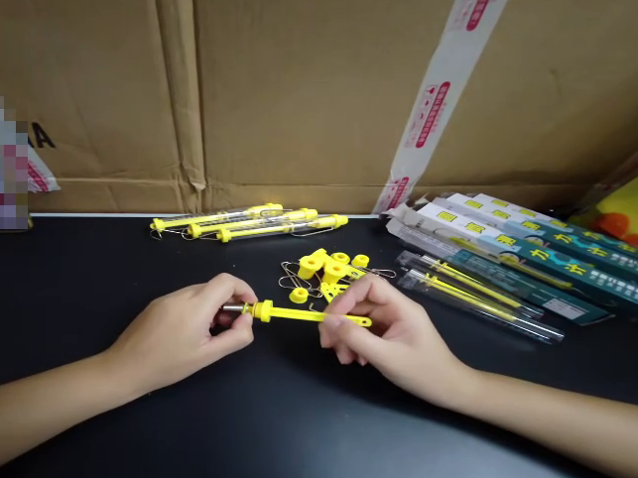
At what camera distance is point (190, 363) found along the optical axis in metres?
0.203

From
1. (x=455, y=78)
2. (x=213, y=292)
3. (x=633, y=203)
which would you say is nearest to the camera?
(x=213, y=292)

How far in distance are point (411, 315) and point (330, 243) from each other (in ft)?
0.639

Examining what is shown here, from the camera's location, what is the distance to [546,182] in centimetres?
52.1

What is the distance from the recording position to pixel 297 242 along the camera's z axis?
15.77 inches

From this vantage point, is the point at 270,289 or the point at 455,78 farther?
the point at 455,78

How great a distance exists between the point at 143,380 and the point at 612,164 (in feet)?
2.100

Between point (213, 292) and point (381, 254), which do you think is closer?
point (213, 292)

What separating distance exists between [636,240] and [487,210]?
0.180 meters

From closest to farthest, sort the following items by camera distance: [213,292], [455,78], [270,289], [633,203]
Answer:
[213,292] < [270,289] < [455,78] < [633,203]

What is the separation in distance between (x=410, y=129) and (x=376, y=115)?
46 mm

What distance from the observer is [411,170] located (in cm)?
44.0

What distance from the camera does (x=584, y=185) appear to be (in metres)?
0.546

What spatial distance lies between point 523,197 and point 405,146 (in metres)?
0.231

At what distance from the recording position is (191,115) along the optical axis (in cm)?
31.3

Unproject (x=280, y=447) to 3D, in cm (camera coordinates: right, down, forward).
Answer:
(-2.9, 21.3, 23.5)

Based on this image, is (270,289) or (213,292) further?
(270,289)

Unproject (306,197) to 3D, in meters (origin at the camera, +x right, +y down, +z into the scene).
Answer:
(-0.020, -0.070, 0.438)

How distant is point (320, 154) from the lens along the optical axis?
39.3 cm

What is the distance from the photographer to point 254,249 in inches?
14.55

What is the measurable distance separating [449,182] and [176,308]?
15.94 inches

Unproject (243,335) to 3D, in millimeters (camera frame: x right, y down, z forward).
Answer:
(-55, 93, 221)

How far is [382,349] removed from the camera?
21.8cm
